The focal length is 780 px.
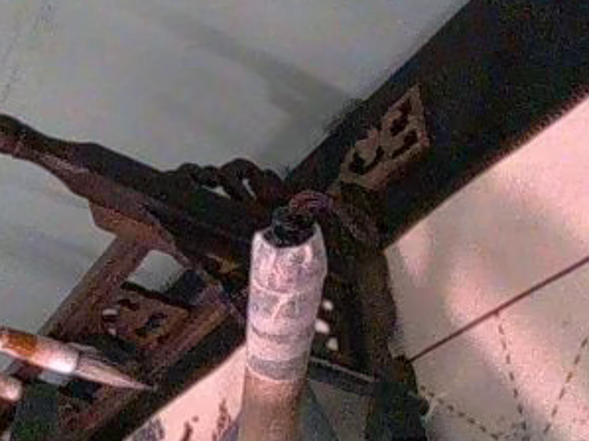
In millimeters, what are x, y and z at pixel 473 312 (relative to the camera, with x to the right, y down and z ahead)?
(60, 31, 278)

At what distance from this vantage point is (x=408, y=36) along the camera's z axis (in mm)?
370

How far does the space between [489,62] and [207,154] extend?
166 mm

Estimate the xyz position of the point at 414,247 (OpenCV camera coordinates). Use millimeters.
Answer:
(46, 10, 315)

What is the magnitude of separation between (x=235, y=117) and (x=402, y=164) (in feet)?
0.342

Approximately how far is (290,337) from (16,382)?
0.765 feet

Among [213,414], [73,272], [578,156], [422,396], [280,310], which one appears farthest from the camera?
[73,272]

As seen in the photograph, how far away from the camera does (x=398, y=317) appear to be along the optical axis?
30.9 centimetres

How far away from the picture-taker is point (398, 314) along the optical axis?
31.0cm

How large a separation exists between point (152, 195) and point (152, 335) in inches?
3.72

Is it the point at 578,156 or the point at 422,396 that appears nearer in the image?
the point at 578,156

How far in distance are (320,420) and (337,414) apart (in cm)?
1.0

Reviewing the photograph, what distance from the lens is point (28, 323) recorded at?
0.556 meters

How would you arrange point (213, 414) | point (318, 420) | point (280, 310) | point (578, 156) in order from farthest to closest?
point (213, 414), point (578, 156), point (318, 420), point (280, 310)

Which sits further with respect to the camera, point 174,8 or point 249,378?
point 174,8

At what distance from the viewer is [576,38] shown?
284mm

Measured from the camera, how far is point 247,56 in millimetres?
372

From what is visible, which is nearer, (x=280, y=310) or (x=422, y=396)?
(x=280, y=310)

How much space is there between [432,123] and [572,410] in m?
0.140

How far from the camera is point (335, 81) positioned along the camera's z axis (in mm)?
389

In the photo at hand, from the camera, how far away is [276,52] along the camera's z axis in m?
0.371

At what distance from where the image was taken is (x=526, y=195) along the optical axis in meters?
0.275

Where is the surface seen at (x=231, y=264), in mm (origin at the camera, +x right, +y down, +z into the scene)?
(-23, 15, 273)
